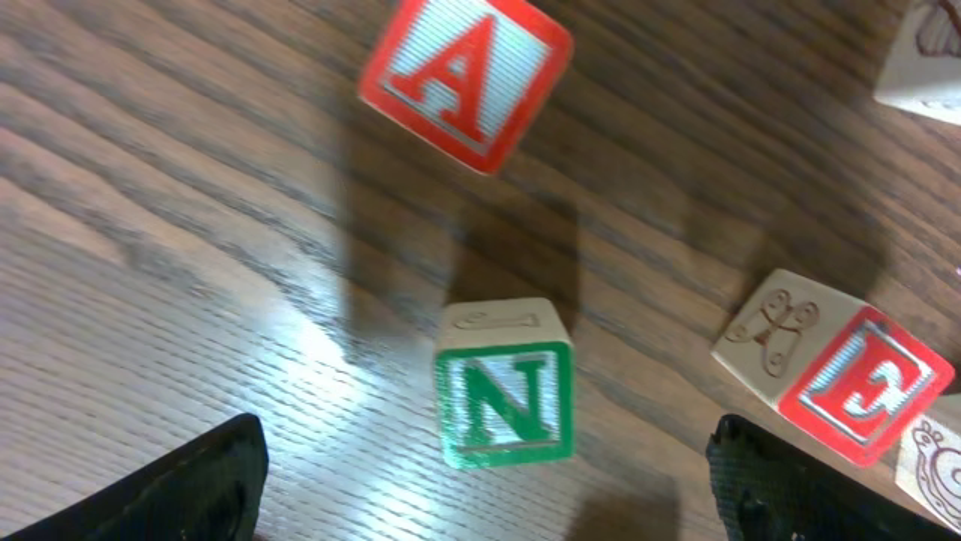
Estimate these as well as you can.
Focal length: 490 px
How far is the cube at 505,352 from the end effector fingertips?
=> About 2 cm.
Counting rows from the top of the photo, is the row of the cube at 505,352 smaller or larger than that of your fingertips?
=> Smaller.
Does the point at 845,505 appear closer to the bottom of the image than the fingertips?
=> Yes.
